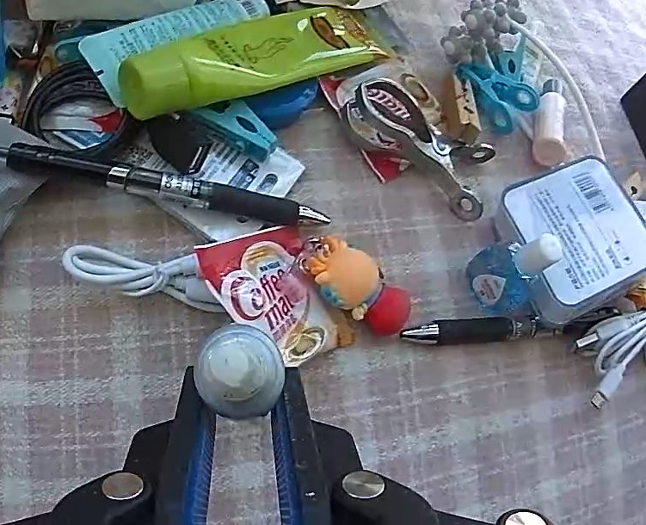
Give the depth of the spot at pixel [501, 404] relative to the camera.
~22.7 centimeters
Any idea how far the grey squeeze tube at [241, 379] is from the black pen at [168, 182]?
~11.6 centimeters
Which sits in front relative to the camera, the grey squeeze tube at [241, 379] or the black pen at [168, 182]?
the grey squeeze tube
